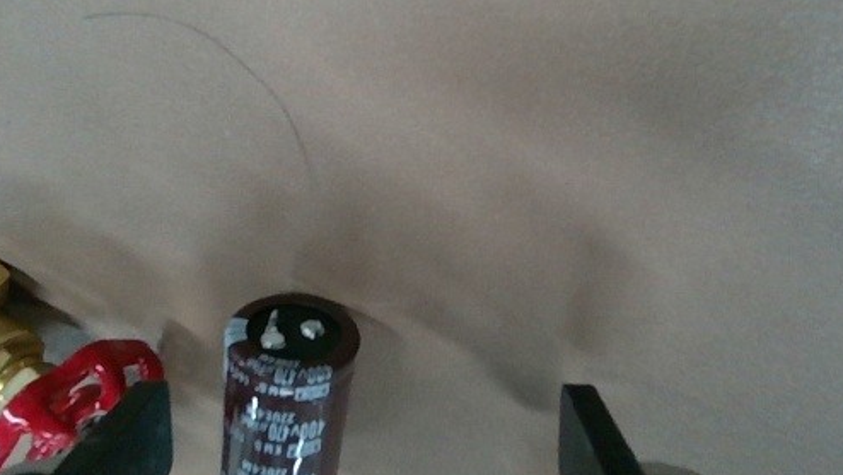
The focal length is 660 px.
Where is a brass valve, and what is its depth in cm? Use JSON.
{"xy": [2, 376], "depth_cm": 16.6}
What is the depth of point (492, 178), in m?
0.141
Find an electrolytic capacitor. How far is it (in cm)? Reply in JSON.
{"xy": [289, 429], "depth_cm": 14.2}
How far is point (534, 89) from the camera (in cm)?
13.3
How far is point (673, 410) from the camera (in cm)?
15.1
